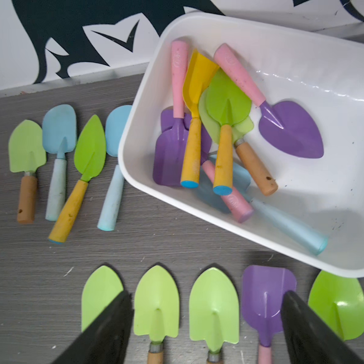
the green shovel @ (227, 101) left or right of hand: right
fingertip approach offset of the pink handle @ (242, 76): 27 centimetres
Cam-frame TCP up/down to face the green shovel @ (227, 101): up
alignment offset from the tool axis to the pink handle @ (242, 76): 4 centimetres to the right / 9 centimetres up
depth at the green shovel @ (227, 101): 32 centimetres
